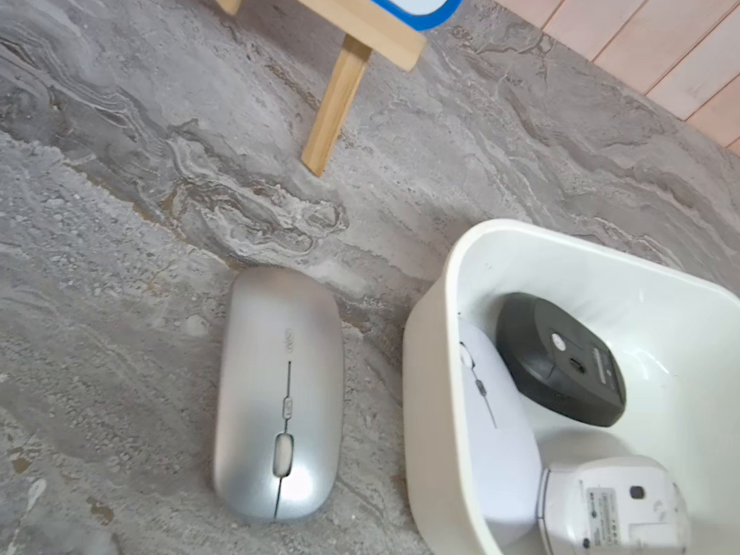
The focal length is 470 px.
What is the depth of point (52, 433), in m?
0.18
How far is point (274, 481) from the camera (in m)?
0.19
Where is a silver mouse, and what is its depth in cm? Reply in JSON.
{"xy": [278, 398], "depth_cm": 19.8}
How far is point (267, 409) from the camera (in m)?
0.20
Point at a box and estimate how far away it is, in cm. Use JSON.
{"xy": [453, 521], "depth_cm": 18.2}
